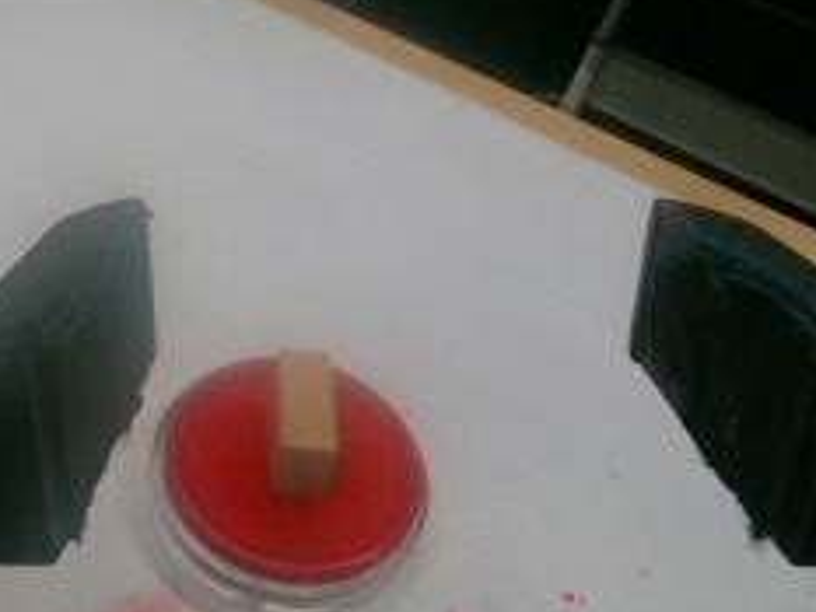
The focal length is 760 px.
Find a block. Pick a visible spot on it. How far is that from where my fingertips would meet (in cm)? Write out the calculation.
Where the fingertips would meet: pixel (394, 285), depth ≈ 11.2 cm
Block: pixel (299, 424), depth ≈ 19.8 cm
Forward = object depth − fingertip depth = 19.8 − 11.2 = 8.6 cm
Right of the fingertips ≈ -1.8 cm
Down from the fingertips ≈ 4.3 cm
Straight-line distance = √(forward² + right² + down²) = √(8.6² + (-1.8)² + 4.3²) = 9.8 cm
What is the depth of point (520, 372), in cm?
29.3
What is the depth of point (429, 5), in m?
1.916
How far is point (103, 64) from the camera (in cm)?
40.6
